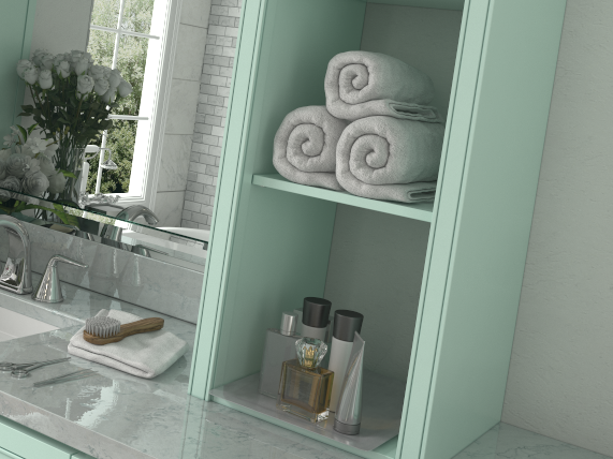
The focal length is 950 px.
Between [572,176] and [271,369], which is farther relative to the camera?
[271,369]

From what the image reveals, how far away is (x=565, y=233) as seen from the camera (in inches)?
78.5

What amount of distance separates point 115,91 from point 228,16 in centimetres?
41

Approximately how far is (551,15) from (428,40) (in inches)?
12.1

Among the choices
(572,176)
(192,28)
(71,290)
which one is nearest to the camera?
(572,176)

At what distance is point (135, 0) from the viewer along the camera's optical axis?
8.15 ft

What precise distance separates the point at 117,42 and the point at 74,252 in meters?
0.59

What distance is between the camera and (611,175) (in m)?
1.94

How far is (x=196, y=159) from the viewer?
2.42 metres

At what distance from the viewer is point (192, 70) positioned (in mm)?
2407

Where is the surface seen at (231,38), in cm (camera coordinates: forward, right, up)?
(234, -19, 48)

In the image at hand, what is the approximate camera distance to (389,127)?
174 cm

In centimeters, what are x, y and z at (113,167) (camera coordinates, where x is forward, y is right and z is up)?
(255, -52, 17)

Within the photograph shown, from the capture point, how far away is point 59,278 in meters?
2.65

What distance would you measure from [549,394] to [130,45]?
1.35 meters

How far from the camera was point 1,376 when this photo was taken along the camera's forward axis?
6.09ft

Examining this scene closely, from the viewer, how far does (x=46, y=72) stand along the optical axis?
2653 millimetres

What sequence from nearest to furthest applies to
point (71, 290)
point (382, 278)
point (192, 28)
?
point (382, 278)
point (192, 28)
point (71, 290)

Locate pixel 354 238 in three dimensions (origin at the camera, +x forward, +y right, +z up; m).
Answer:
(2.22, 0.11, -0.02)

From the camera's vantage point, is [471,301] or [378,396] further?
[378,396]

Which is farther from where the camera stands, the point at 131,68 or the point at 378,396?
the point at 131,68

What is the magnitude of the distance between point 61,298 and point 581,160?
1318 mm

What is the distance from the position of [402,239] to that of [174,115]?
697 mm
